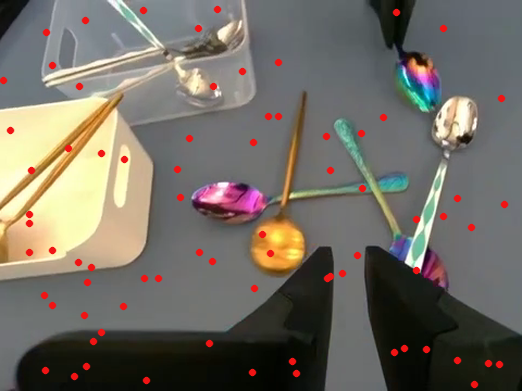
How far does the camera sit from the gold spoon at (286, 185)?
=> 34.7 cm
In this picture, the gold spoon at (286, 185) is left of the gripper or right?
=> left
